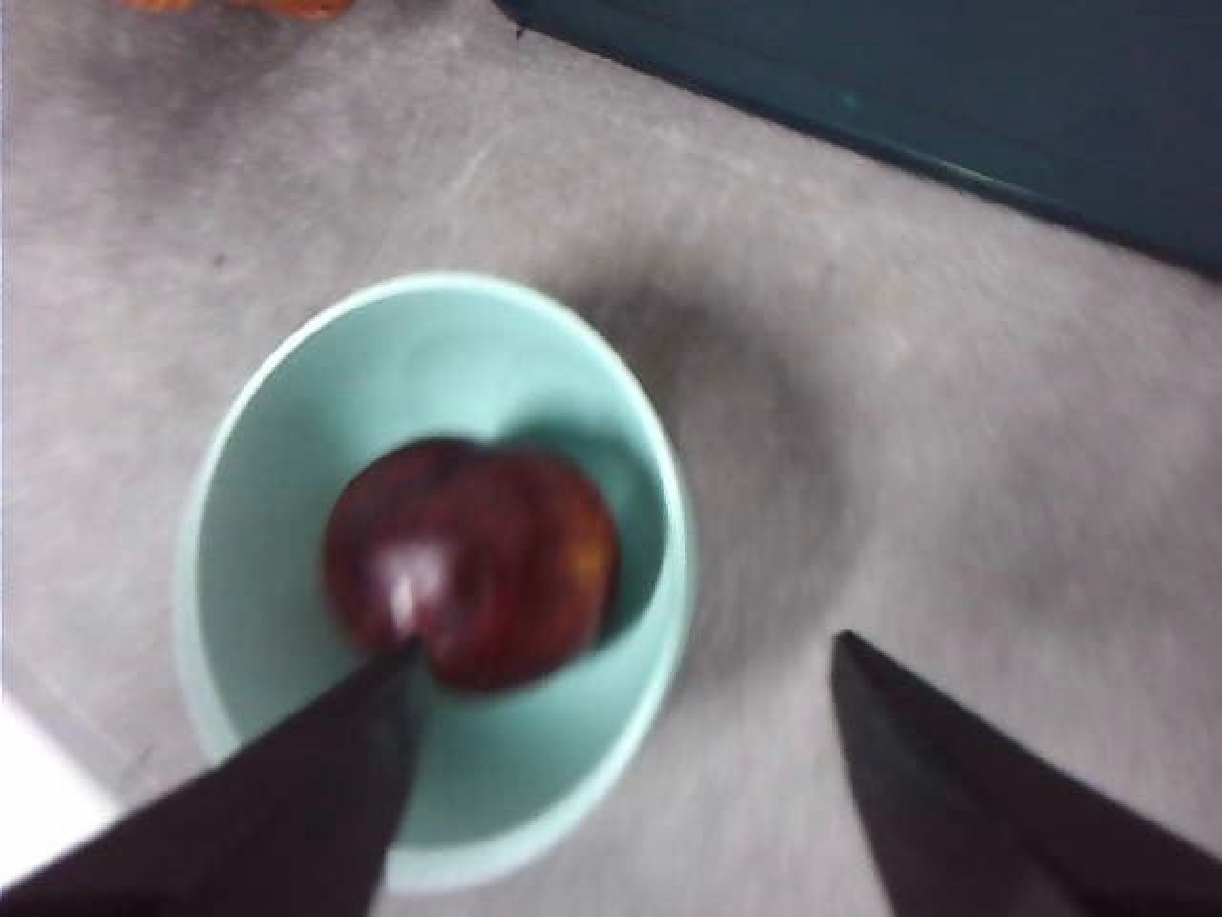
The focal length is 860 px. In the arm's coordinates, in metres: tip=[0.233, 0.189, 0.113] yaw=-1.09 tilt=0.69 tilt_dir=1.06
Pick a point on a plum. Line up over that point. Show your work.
Plum: pixel (470, 560)
Where the gripper would land: (780, 648)
Error right in the image: about -0.048 m
Error up in the image: about 0.017 m
Image right, in the arm's axes = (cos(yaw), sin(yaw)) = (cos(-1.09), sin(-1.09)) = (0.462, -0.887)
Image up, in the arm's axes = (-sin(yaw), cos(yaw)) = (0.887, 0.462)
Move = error right * image right + error up * image up = -0.048 * (0.462, -0.887) + 0.017 * (0.887, 0.462) = (-0.007, 0.050) m
Goal = tip + move = (0.233, 0.189) + (-0.007, 0.050) = (0.226, 0.239) m
Distance to move = sqrt((-0.007)^2 + 0.050^2) = 0.050 m
Lined up already (within 0.02 m)? 0.050 >= 0.02, so no
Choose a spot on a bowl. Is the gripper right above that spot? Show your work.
Bowl: pixel (247, 497)
Where the gripper would land: (780, 648)
Error right in the image: about -0.111 m
Error up in the image: about 0.033 m
Image right, in the arm's axes = (cos(yaw), sin(yaw)) = (cos(-1.09), sin(-1.09)) = (0.462, -0.887)
Image up, in the arm's axes = (-sin(yaw), cos(yaw)) = (0.887, 0.462)
Move = error right * image right + error up * image up = -0.111 * (0.462, -0.887) + 0.033 * (0.887, 0.462) = (-0.022, 0.114) m
Goal = tip + move = (0.233, 0.189) + (-0.022, 0.114) = (0.211, 0.303) m
Distance to move = sqrt((-0.022)^2 + 0.114^2) = 0.116 m
Lined up (within 0.02 m)? 0.116 >= 0.02, so no
